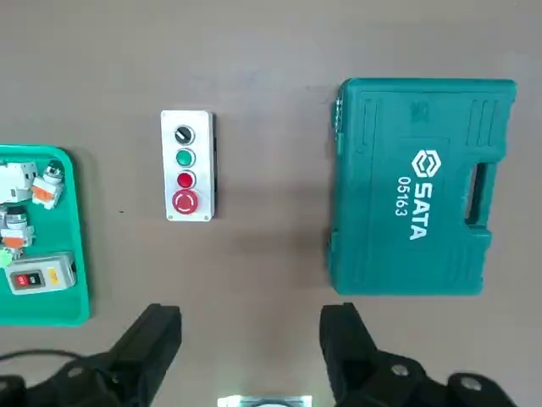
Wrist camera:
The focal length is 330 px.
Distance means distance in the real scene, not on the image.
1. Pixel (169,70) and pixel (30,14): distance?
22.7 cm.
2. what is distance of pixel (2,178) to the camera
53.9 cm.
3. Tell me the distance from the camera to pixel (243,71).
53.0 cm.
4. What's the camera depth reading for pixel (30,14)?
51.0 cm.
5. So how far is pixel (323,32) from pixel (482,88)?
25.0 cm.
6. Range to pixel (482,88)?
46.6 cm.
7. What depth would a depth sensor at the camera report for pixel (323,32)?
51.6 cm.
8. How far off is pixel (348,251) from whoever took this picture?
52.7 cm.
